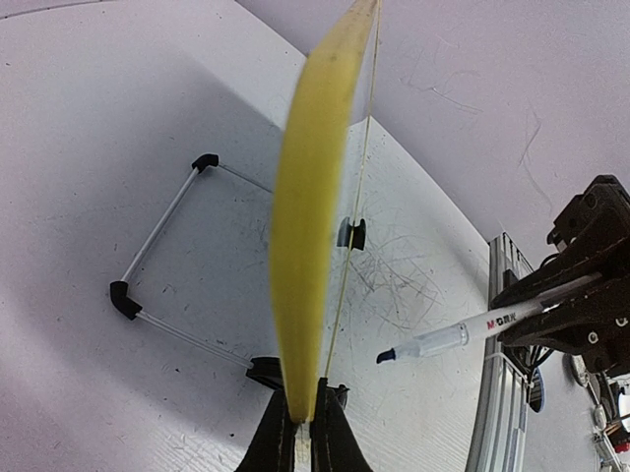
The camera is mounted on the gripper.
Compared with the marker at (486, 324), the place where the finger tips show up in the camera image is lower.
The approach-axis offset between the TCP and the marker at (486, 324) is 26 mm.
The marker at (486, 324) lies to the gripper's right.
